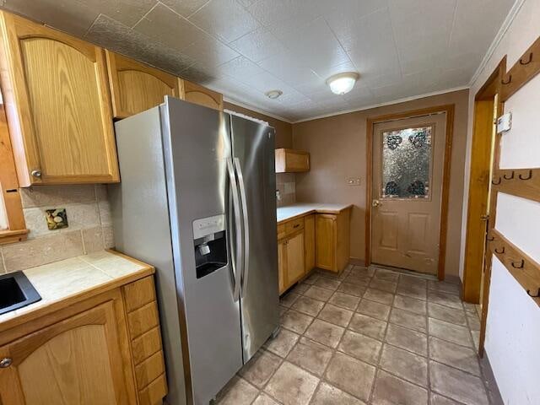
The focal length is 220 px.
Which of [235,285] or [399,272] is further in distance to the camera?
[399,272]

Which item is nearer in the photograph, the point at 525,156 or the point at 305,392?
the point at 525,156

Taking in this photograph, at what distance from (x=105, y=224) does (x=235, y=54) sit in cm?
150

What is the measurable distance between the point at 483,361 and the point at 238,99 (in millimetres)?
3002

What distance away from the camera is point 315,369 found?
1.50 metres

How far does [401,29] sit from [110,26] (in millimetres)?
1685

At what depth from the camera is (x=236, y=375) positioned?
1.50 meters

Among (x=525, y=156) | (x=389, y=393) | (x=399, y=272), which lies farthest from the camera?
(x=399, y=272)

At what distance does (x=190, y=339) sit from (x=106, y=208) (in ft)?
3.49

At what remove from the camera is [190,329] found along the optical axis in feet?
3.72

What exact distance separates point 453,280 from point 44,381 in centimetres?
346

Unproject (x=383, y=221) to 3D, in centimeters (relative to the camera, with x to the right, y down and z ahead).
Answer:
(153, 26, 294)

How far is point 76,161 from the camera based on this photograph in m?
1.17

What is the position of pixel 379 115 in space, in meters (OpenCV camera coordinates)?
(1.39, -1.11, 2.78)

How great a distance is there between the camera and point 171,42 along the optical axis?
1382 mm

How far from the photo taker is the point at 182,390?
1203mm

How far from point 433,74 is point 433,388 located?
2440 millimetres

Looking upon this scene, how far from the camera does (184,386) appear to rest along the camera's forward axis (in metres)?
1.19

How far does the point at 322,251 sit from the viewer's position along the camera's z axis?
109 inches

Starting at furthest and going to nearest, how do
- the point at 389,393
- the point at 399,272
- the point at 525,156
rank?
1. the point at 399,272
2. the point at 389,393
3. the point at 525,156

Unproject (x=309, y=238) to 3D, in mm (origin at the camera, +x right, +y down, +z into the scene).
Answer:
(480, 439, 2678)

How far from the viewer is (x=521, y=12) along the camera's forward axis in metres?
1.12
